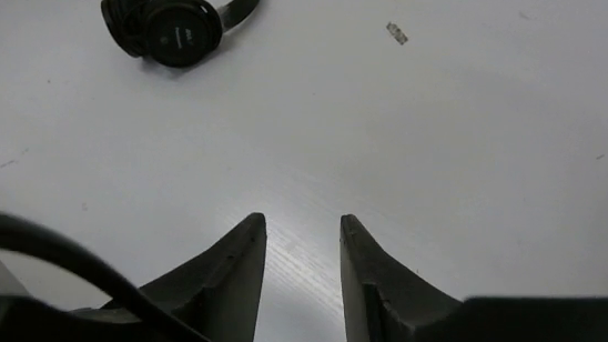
> Quick one: fingertip distance to the headphones? Reply in plain English.
Roughly 34 cm.
